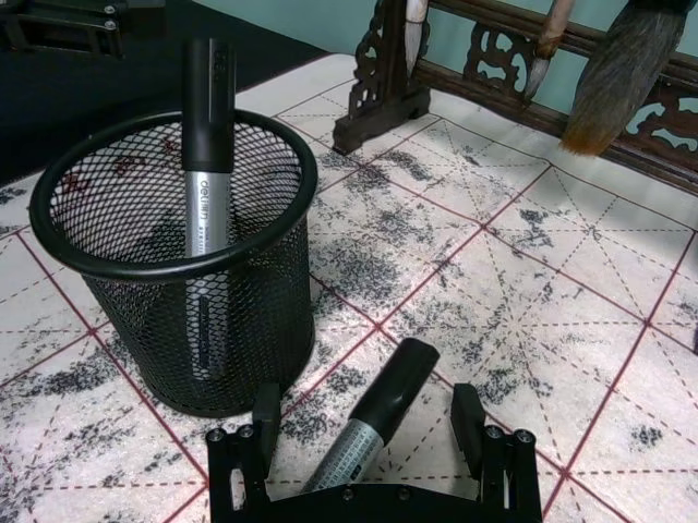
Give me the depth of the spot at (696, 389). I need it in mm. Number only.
199
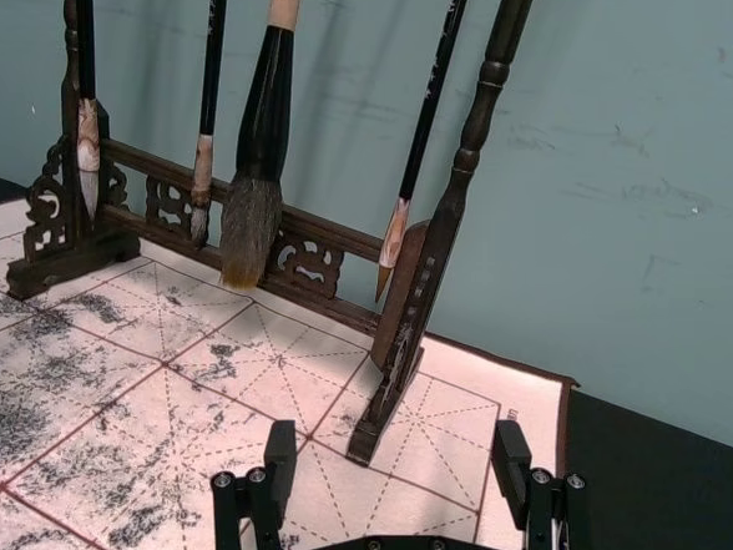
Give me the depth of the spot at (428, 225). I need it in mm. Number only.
258
